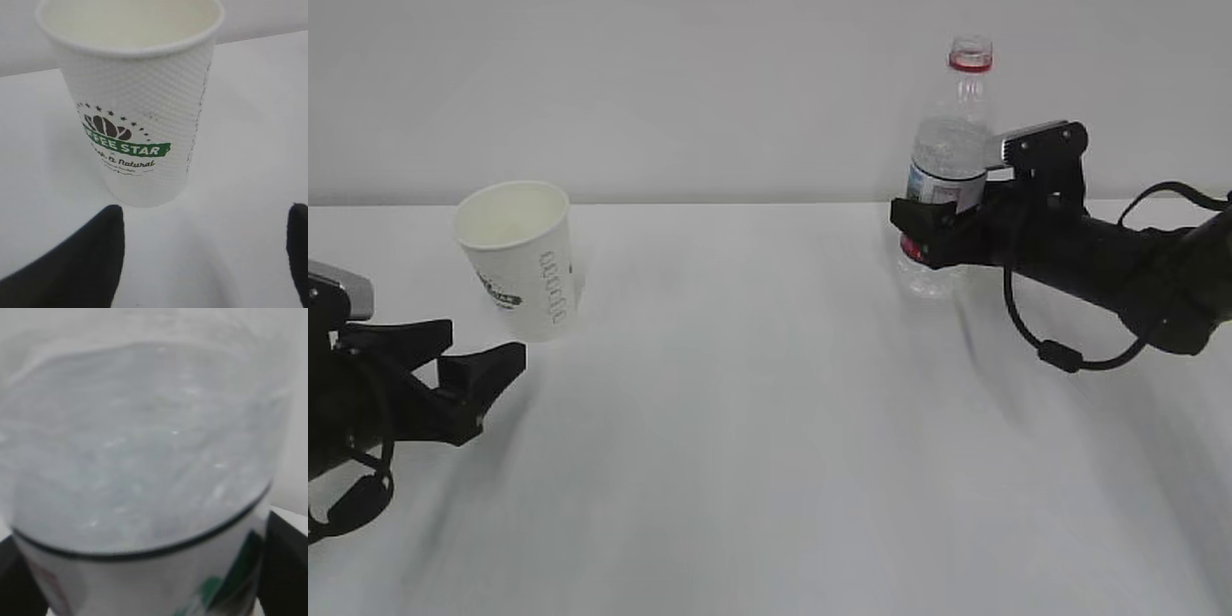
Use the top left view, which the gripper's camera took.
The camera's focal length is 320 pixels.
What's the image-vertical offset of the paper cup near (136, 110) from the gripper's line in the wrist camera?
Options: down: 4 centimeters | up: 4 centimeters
up: 4 centimeters
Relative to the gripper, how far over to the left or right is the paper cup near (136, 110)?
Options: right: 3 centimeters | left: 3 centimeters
left: 3 centimeters
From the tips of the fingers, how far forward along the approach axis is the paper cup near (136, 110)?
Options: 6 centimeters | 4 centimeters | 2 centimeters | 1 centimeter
4 centimeters
